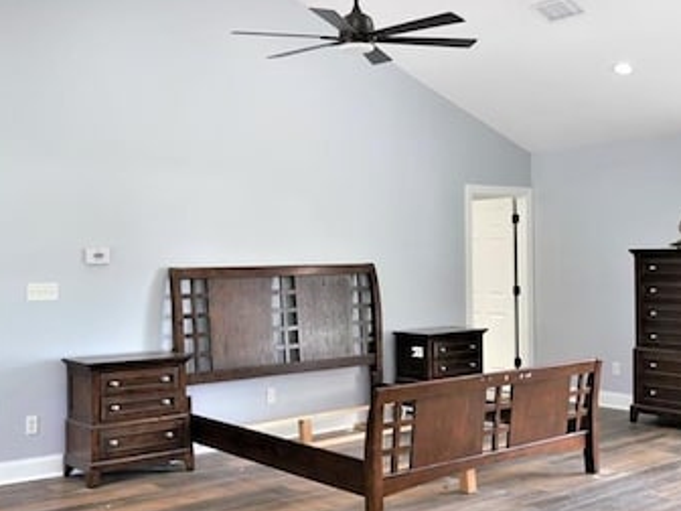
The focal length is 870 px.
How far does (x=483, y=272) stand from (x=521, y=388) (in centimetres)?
401

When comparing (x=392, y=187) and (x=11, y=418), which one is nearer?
(x=11, y=418)

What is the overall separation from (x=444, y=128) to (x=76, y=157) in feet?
11.8

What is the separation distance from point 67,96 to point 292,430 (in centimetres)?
306

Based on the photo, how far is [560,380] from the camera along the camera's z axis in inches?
219

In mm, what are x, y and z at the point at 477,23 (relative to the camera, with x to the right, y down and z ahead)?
(1026, -1750, 6629)

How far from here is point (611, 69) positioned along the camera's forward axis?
6933 mm

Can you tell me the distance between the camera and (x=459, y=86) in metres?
7.82

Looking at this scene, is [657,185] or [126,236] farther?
[657,185]

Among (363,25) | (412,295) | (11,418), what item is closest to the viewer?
(363,25)

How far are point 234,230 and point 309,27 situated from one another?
1.82 metres

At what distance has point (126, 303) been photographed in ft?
19.8

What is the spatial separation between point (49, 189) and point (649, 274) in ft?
16.2

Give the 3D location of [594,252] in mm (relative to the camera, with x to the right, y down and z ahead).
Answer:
(2423, -30, 8500)

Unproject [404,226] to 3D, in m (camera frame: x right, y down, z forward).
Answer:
(0.56, -0.26, 7.75)

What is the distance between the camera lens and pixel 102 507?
496 centimetres

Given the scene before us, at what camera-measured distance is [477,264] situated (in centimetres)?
934

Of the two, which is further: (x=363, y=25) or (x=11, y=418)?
(x=11, y=418)

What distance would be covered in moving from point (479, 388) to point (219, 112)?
2.92m

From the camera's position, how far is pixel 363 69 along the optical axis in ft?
24.5

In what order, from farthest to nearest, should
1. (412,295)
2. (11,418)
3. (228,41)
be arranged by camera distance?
(412,295) > (228,41) > (11,418)

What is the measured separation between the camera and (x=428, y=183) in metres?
7.95

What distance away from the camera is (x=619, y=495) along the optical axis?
5.32 meters
